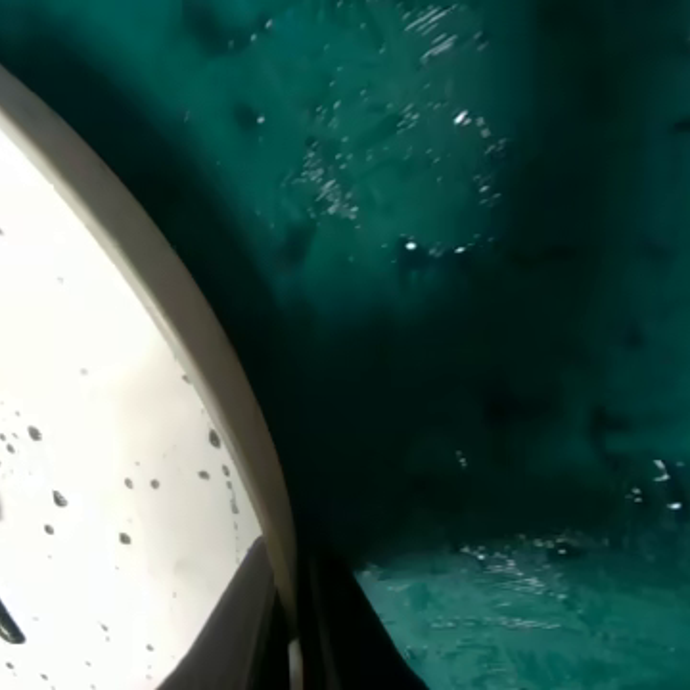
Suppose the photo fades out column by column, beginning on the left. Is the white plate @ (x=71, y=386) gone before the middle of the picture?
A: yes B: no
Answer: A
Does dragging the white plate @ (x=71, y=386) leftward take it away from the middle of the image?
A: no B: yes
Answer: B
